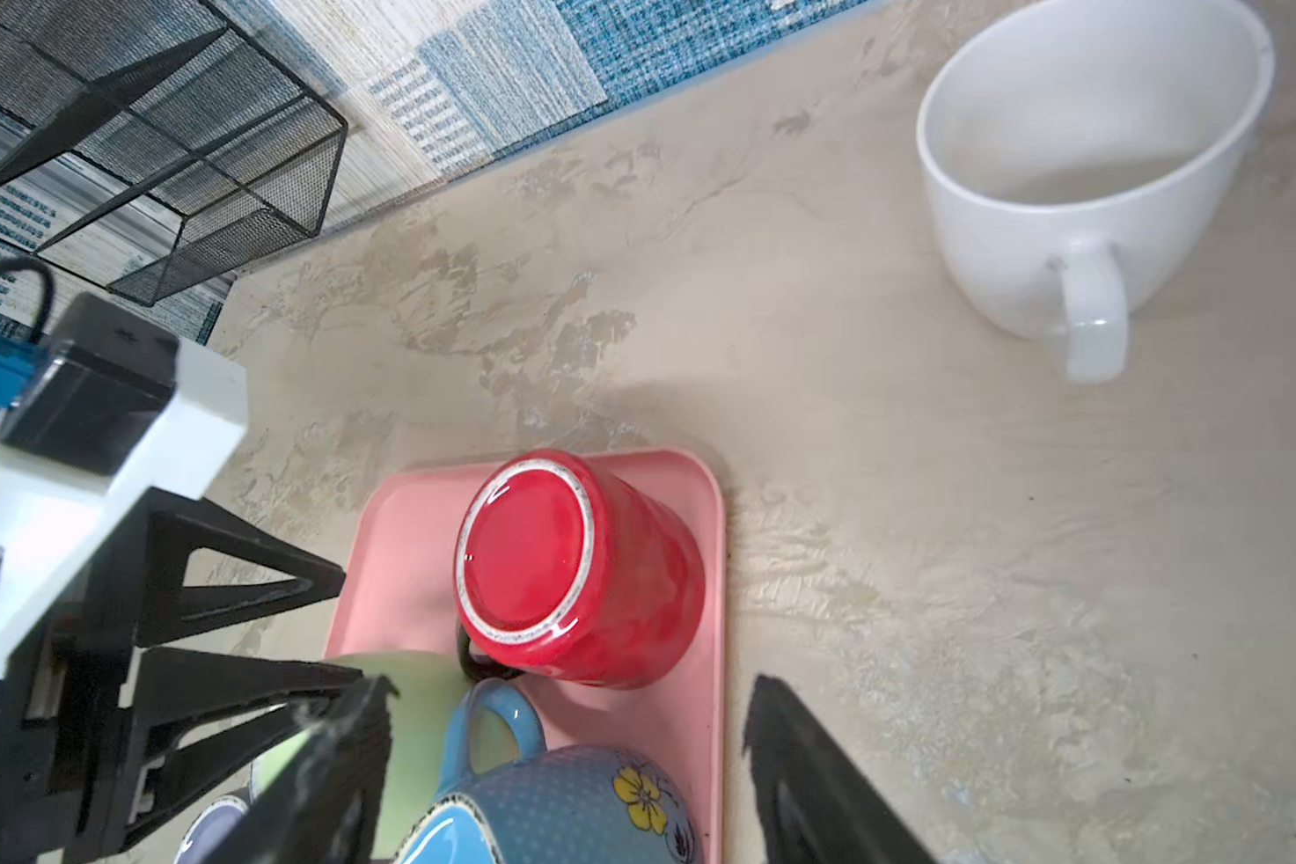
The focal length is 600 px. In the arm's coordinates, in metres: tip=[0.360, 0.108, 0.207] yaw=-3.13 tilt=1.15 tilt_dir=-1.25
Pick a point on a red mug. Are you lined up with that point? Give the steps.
Red mug: at (575, 553)
Spot straight below the gripper: (837, 764)
Error right in the image ≈ -0.062 m
Error up in the image ≈ 0.064 m
Image right, in the arm's axes = (cos(yaw), sin(yaw)) = (cos(-3.13), sin(-3.13)) = (-1.000, -0.012)
Image up, in the arm's axes = (-sin(yaw), cos(yaw)) = (0.012, -1.000)
Move = error right × image right + error up × image up = -0.062 × (-1.000, -0.012) + 0.064 × (0.012, -1.000) = (0.063, -0.063) m
New position = tip + move = (0.360, 0.108) + (0.063, -0.063) = (0.423, 0.045) m
Length of the move = √(0.063² + (-0.063)²) = 0.089 m
Lined up (within 0.02 m)? 0.089 ≥ 0.02, so no
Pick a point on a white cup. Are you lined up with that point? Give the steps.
White cup: at (1092, 113)
Spot straight below the gripper: (837, 764)
Error right in the image ≈ 0.150 m
Error up in the image ≈ 0.187 m
Image right, in the arm's axes = (cos(yaw), sin(yaw)) = (cos(-3.13), sin(-3.13)) = (-1.000, -0.012)
Image up, in the arm's axes = (-sin(yaw), cos(yaw)) = (0.012, -1.000)
Move = error right × image right + error up × image up = 0.150 × (-1.000, -0.012) + 0.187 × (0.012, -1.000) = (-0.148, -0.189) m
New position = tip + move = (0.360, 0.108) + (-0.148, -0.189) = (0.212, -0.081) m
Length of the move = √((-0.148)² + (-0.189)²) = 0.240 m
Lined up (within 0.02 m)? 0.240 ≥ 0.02, so no
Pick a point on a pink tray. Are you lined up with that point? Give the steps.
Pink tray: at (394, 612)
Spot straight below the gripper: (837, 764)
Error right in the image ≈ -0.253 m
Error up in the image ≈ 0.085 m
Image right, in the arm's axes = (cos(yaw), sin(yaw)) = (cos(-3.13), sin(-3.13)) = (-1.000, -0.012)
Image up, in the arm's axes = (-sin(yaw), cos(yaw)) = (0.012, -1.000)
Move = error right × image right + error up × image up = -0.253 × (-1.000, -0.012) + 0.085 × (0.012, -1.000) = (0.254, -0.082) m
New position = tip + move = (0.360, 0.108) + (0.254, -0.082) = (0.614, 0.026) m
Length of the move = √(0.254² + (-0.082)²) = 0.267 m
Lined up (within 0.02 m)? 0.267 ≥ 0.02, so no
